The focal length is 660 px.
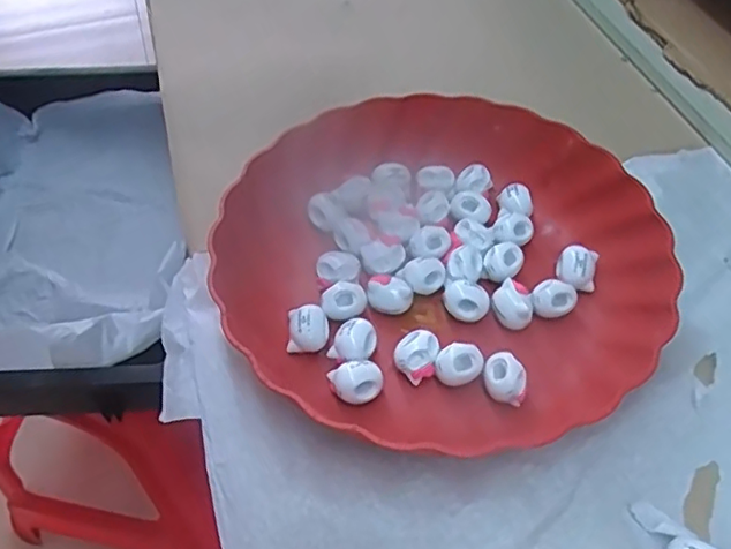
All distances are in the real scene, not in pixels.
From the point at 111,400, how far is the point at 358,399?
13.23 inches

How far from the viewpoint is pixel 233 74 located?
51.9cm

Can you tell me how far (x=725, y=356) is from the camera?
357 millimetres

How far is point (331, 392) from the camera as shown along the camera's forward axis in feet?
1.141

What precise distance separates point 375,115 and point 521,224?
0.118 metres

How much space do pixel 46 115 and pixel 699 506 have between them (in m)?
0.863

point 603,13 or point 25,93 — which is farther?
point 25,93

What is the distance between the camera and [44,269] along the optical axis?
73.0 centimetres

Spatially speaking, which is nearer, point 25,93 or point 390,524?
point 390,524

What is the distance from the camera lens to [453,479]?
0.314m

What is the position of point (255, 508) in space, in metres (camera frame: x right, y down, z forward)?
(-0.050, 0.107, 0.303)

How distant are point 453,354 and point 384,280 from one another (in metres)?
0.061

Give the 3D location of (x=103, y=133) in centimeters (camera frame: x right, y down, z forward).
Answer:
(-35.1, -18.9, 88.8)

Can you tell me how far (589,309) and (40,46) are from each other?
251.6 cm

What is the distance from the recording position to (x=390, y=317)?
0.380 meters

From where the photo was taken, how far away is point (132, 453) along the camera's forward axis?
849mm

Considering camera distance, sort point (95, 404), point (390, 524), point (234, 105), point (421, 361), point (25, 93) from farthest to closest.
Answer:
point (25, 93)
point (95, 404)
point (234, 105)
point (421, 361)
point (390, 524)

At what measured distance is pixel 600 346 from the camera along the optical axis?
1.194 feet

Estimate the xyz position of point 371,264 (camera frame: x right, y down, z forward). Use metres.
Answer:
(0.004, -0.006, 0.388)

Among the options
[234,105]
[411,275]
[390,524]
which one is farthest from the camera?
[234,105]

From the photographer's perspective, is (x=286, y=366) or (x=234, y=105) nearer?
(x=286, y=366)

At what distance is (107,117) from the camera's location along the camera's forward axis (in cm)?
87.7

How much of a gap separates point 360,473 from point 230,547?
67mm
